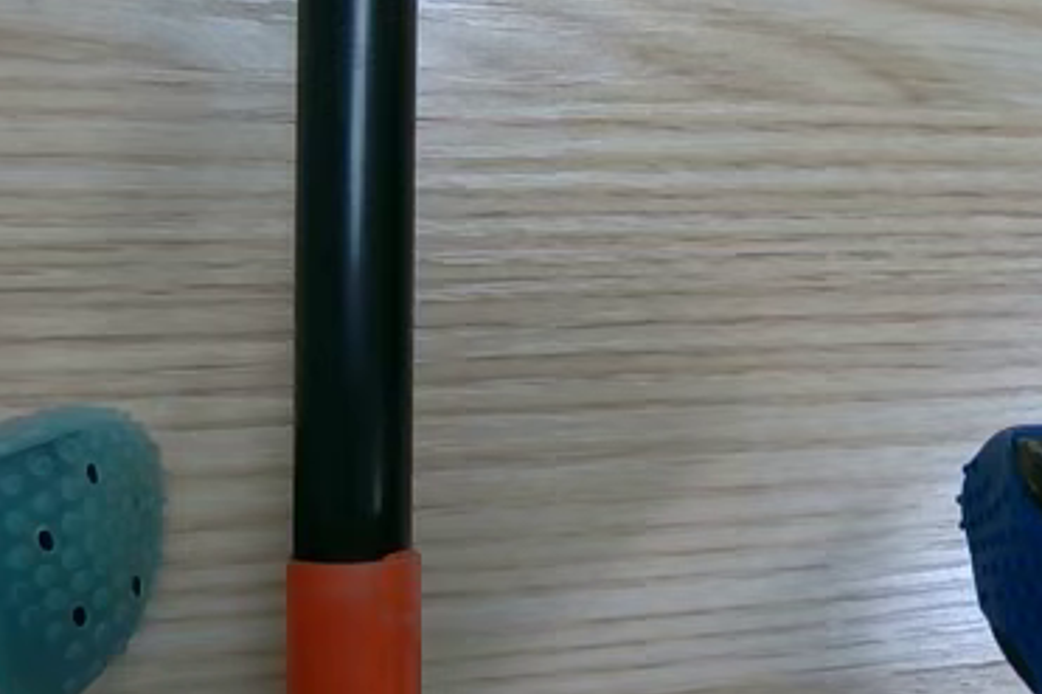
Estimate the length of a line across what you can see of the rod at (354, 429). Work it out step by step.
Real size ≈ 1.1 cm
Opposite edges: (296, 429), (411, 429)
Size in pixels = 411 - 296 = 115 px
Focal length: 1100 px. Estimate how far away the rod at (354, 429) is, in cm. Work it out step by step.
Depth = focal length × real size / size in pixels = 1100 × 1.1 / 115 = 10.5 cm
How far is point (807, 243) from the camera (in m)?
0.147
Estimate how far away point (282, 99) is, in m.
0.127
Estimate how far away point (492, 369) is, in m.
0.137
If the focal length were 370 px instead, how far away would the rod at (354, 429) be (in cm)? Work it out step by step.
Depth = focal length × real size / size in pixels = 370 × 1.1 / 115 = 3.5 cm
